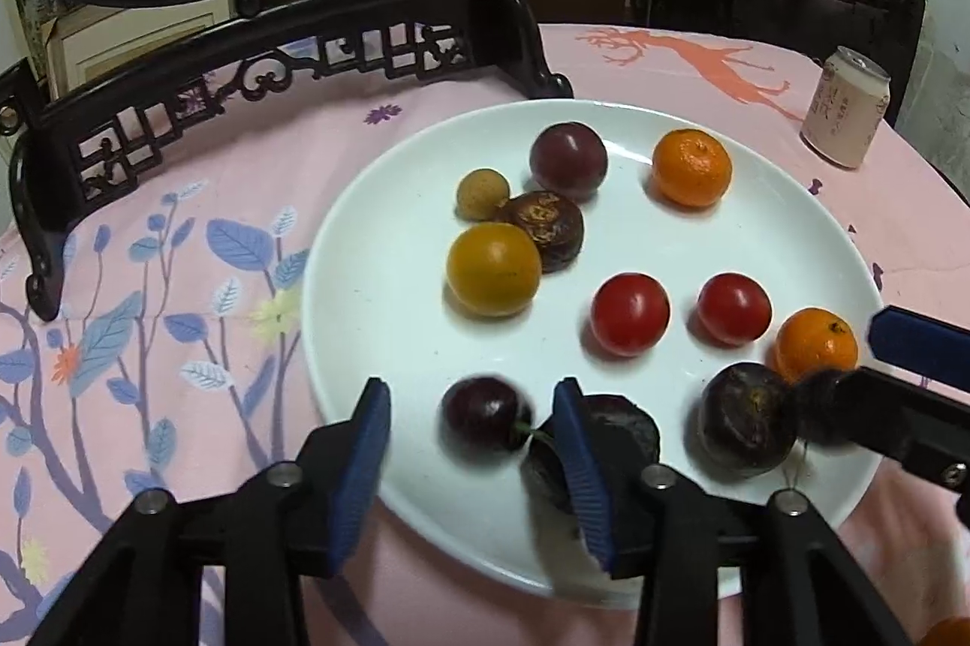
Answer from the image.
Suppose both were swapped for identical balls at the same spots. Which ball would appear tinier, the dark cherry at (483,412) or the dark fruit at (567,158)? the dark fruit
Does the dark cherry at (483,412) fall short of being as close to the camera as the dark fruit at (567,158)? no
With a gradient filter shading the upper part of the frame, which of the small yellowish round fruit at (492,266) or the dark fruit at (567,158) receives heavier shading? the dark fruit
